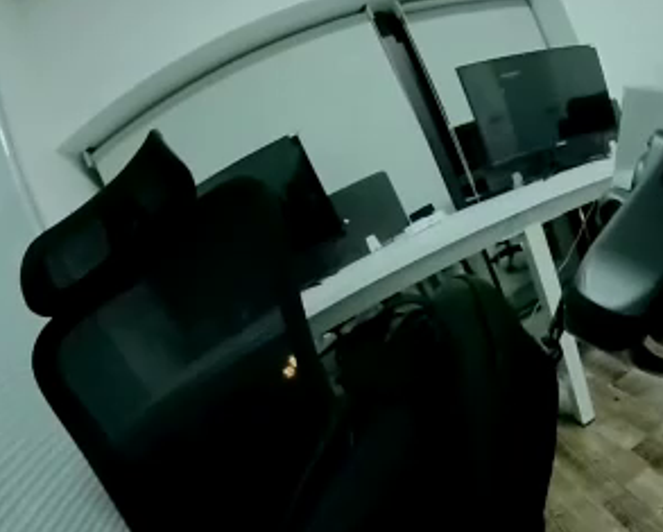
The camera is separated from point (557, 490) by 699 mm.
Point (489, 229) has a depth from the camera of 786 mm.
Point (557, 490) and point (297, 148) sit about 1383 mm from each other.
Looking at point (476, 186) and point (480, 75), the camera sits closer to point (480, 75).
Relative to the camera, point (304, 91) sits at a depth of 1625 mm.
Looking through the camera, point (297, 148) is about 1238 mm away.
